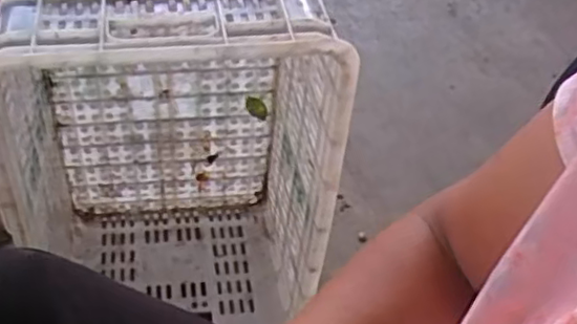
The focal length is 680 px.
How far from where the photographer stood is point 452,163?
1270mm

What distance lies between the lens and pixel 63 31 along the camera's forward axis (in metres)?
0.609

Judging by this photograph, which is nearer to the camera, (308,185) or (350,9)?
(308,185)

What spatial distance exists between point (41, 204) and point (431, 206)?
55.9 centimetres

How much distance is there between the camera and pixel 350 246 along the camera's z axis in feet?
3.620

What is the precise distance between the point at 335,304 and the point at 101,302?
186 mm

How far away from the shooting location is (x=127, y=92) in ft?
3.025

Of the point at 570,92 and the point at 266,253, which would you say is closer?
the point at 570,92

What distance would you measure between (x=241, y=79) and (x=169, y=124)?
128mm

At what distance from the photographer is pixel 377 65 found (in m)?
1.432

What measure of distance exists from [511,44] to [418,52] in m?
0.204

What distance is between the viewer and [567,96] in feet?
1.002

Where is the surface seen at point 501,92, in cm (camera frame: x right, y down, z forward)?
(41.6, -13.5, 140.4)

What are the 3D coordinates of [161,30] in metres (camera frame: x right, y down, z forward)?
(-0.120, -0.122, 0.633)

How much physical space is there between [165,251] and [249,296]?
15.1 centimetres

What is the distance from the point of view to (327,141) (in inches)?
27.87

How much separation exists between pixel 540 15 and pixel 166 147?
3.280 ft

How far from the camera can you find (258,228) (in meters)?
1.095

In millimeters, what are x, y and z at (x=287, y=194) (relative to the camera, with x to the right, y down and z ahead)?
(-2, 45, 939)

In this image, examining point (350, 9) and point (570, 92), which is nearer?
point (570, 92)

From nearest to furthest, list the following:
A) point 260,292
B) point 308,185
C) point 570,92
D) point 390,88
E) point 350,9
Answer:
point 570,92
point 308,185
point 260,292
point 390,88
point 350,9

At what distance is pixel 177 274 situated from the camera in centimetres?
101.4

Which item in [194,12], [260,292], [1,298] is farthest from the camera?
[260,292]
